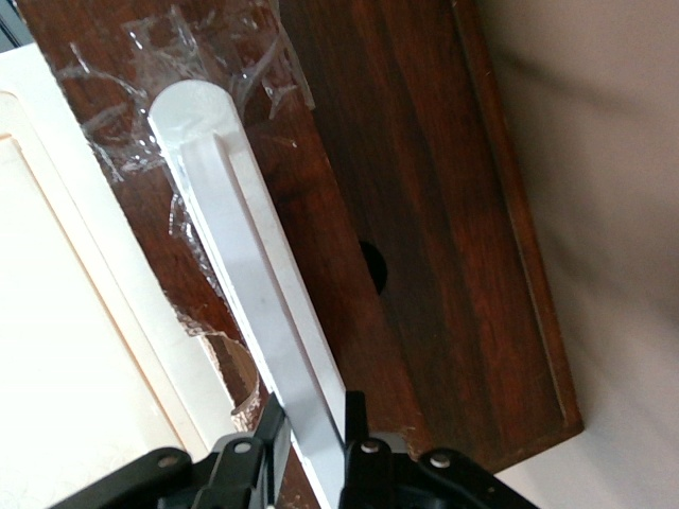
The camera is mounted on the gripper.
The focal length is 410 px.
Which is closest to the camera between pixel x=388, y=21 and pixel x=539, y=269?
Pixel x=388, y=21
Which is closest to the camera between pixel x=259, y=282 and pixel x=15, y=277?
Pixel x=259, y=282
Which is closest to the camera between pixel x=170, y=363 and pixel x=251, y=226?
Pixel x=251, y=226
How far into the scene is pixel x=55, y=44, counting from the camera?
About 14.9 cm
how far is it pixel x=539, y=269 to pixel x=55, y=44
About 28.0 cm
